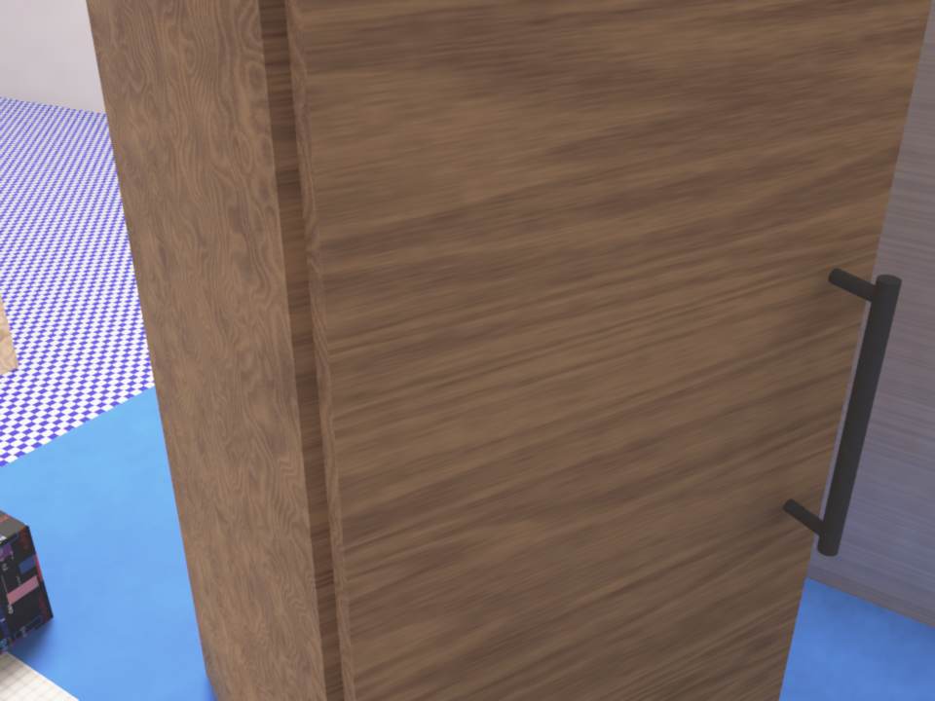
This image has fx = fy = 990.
Depth-wise, of the surface at (283, 138) and the surface at (785, 691), the nearer is the surface at (283, 138).
Straight-line distance, the surface at (822, 163) to the surface at (785, 691): 0.48 meters.
With the surface at (822, 163) set to zero depth, the surface at (166, 529) sits at 0.49 meters.
Out of the surface at (373, 191) and the surface at (890, 1), the one further from the camera is the surface at (890, 1).
The depth of the surface at (25, 572) is 0.79 meters.
The straight-line distance between the surface at (283, 138) and the surface at (166, 529) is 0.69 meters.
